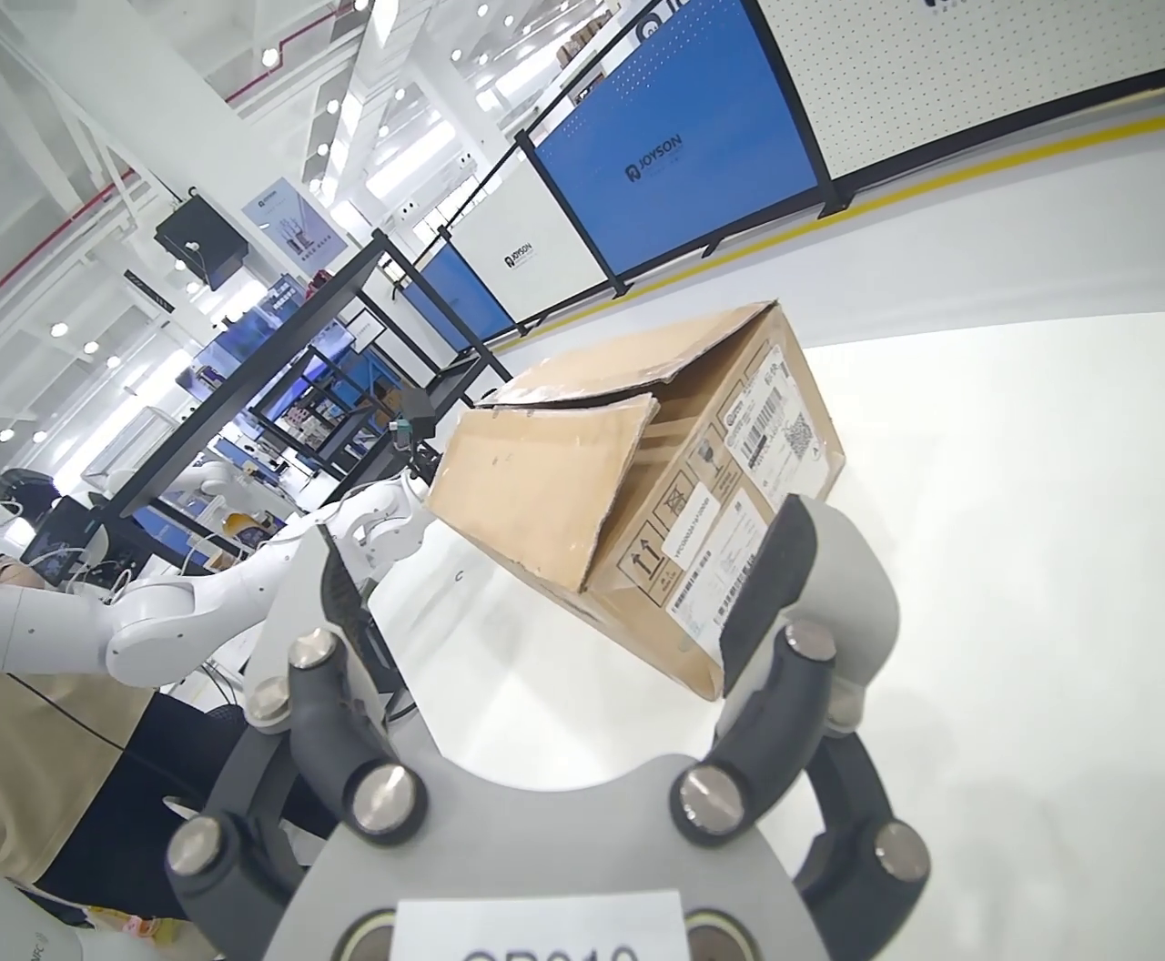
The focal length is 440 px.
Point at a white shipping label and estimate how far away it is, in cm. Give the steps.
Pixel: (702, 601)
Endpoints: (693, 639), (742, 490)
Apparent size = √((742 - 693)² + (639 - 490)²) = 157 px
Real size ≈ 10.7 cm
Depth = focal length × real size / apparent size = 440 × 10.7 / 157 = 30.0 cm
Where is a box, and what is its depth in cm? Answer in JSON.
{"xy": [641, 415], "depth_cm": 25.5}
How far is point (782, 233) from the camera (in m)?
2.207
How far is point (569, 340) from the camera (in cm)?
323.6
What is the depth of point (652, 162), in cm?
232.4
